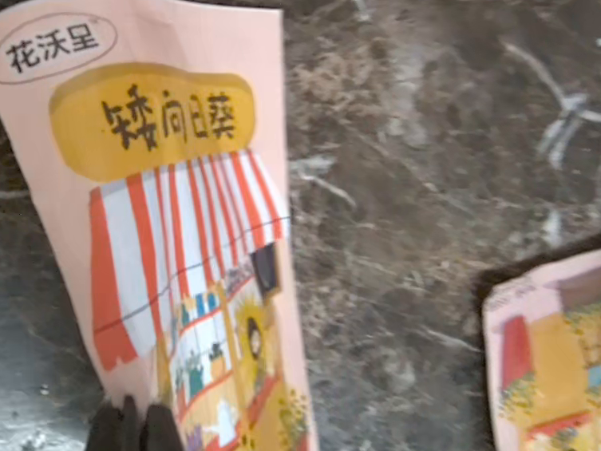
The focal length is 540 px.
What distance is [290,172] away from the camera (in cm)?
18.9

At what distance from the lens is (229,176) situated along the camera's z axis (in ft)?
0.501

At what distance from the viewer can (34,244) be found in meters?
0.144

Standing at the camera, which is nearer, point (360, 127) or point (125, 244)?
point (125, 244)

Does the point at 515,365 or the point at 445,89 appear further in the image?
the point at 515,365

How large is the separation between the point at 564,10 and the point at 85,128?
0.215 m

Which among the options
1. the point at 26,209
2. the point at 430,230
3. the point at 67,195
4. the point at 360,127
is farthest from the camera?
the point at 430,230

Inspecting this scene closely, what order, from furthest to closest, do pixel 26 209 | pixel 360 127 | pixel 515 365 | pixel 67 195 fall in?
pixel 515 365
pixel 360 127
pixel 26 209
pixel 67 195

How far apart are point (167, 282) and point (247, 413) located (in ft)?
0.148

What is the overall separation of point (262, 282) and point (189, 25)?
0.242 ft

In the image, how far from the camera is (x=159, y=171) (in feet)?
0.399

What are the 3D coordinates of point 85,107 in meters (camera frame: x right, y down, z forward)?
(-0.045, -0.023, 0.107)

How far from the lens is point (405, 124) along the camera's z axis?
0.701 ft

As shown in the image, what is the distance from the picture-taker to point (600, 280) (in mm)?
280

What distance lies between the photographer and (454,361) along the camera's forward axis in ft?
0.803

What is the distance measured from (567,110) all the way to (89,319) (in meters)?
0.222

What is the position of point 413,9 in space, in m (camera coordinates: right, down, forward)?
(0.039, -0.074, 0.208)

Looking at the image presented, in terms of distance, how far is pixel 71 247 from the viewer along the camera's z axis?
0.105 metres

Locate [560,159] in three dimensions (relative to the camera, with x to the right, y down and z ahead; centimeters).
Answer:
(10.0, -2.8, 26.1)

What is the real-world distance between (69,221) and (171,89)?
4.4 centimetres

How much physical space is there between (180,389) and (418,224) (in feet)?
0.421

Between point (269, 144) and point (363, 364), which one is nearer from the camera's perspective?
point (269, 144)

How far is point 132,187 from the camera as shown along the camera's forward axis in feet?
0.374
